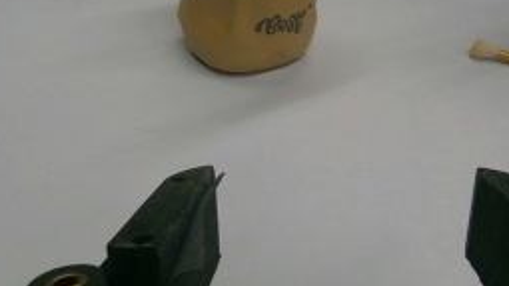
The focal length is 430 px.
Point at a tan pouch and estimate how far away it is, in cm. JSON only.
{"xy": [246, 9], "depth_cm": 23.1}
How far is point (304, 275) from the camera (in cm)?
17.4
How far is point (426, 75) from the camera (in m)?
0.304
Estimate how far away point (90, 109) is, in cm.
21.9
